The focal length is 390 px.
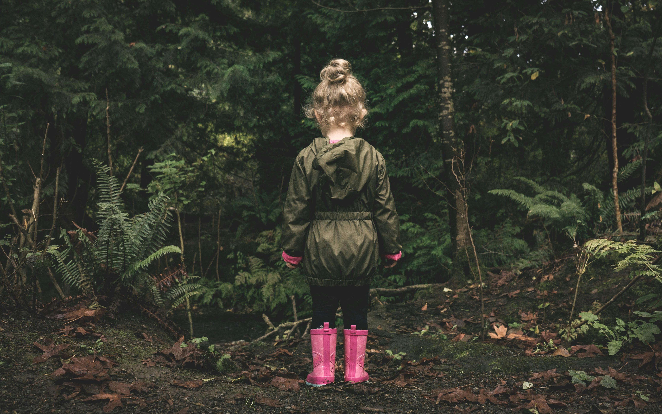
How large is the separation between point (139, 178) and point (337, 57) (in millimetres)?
7658

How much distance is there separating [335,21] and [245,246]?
5.59 m

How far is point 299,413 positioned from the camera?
7.17 feet

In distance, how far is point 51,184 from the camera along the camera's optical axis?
681 cm

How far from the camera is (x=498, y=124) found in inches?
271

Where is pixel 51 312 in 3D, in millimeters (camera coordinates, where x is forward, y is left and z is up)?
(2877, 2055, -776)

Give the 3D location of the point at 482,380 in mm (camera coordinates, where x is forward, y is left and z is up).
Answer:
(2752, -1064, -1220)

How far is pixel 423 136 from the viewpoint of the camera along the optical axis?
796cm

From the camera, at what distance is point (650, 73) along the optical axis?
5.50 metres

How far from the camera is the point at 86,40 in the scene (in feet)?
21.2

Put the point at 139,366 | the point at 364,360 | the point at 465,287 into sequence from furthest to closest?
the point at 465,287, the point at 364,360, the point at 139,366

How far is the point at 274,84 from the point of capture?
9.98m

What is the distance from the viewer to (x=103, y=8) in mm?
6762

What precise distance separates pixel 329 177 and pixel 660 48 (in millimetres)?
5243

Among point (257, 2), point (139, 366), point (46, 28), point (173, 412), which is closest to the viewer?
point (173, 412)

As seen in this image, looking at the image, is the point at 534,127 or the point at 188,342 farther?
the point at 534,127

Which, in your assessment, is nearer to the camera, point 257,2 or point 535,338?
point 535,338

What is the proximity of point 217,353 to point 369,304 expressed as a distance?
344 cm

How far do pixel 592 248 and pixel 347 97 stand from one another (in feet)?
7.52

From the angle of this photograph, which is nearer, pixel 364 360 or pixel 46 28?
pixel 364 360

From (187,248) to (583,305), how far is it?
27.2ft

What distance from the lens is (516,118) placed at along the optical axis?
603cm

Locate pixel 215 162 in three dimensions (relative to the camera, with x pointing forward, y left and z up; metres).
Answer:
(11.70, 3.46, 1.34)
